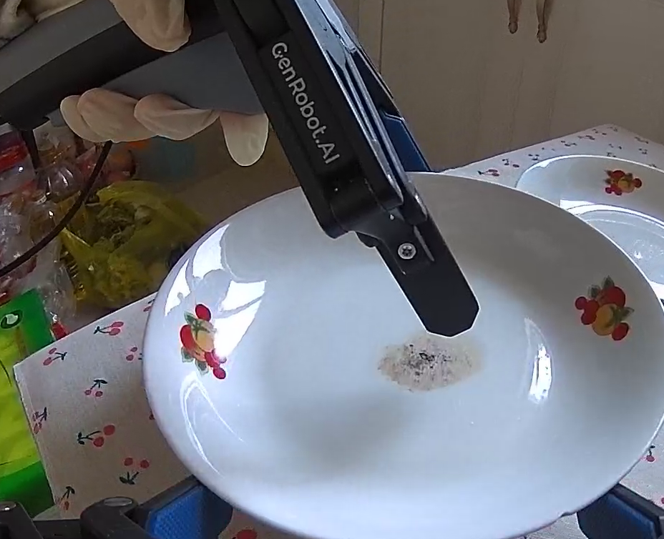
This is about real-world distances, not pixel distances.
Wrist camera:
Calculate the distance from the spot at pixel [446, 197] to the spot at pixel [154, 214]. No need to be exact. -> 100cm
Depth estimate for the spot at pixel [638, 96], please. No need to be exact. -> Maybe 67cm.
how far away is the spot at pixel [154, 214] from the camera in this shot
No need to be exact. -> Roughly 110cm from the viewpoint.
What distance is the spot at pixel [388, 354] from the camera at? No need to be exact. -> Roughly 17cm from the viewpoint.
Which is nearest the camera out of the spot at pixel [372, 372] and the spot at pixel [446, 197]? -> the spot at pixel [372, 372]
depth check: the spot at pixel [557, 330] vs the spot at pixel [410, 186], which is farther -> The spot at pixel [557, 330] is deeper.
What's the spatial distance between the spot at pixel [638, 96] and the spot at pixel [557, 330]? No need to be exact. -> Roughly 68cm in a straight line.
